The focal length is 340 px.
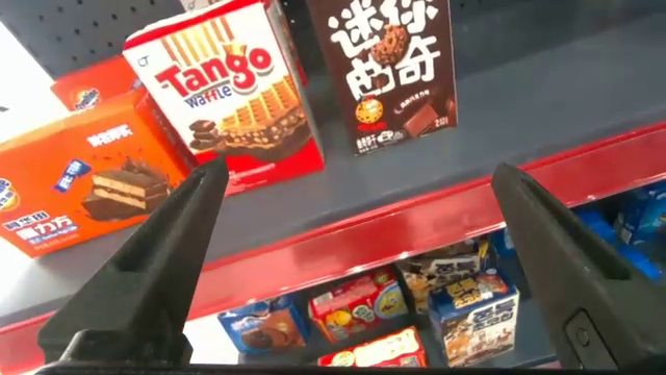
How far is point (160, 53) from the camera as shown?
20.9 centimetres

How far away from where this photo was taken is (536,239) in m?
0.10

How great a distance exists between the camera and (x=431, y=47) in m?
0.23

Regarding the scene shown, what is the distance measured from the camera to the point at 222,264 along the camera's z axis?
9.58 inches

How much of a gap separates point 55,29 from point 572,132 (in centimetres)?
55.2

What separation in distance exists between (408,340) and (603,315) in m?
0.45

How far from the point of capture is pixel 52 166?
0.831 feet

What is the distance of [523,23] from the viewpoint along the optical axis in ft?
1.26

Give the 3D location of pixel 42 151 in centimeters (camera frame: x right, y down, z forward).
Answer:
(-21.1, -2.9, 24.6)

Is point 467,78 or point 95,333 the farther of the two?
point 467,78

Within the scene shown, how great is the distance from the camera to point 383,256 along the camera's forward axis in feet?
0.81

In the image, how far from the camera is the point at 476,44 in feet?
1.22

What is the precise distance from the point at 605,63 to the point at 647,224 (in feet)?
1.36

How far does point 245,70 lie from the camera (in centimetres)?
22.1

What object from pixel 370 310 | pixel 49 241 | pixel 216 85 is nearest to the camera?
pixel 216 85

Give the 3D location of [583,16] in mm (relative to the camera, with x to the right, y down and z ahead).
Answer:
(268, -187, 362)

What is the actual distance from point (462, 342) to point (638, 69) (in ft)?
1.17

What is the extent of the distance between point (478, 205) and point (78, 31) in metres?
0.49

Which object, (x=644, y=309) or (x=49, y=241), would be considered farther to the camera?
(x=49, y=241)

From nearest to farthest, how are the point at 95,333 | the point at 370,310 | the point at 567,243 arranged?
the point at 95,333
the point at 567,243
the point at 370,310

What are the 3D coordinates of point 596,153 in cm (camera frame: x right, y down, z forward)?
(17.8, -2.6, 22.8)

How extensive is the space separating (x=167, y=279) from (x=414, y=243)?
19.0cm

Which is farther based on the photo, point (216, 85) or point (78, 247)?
point (78, 247)
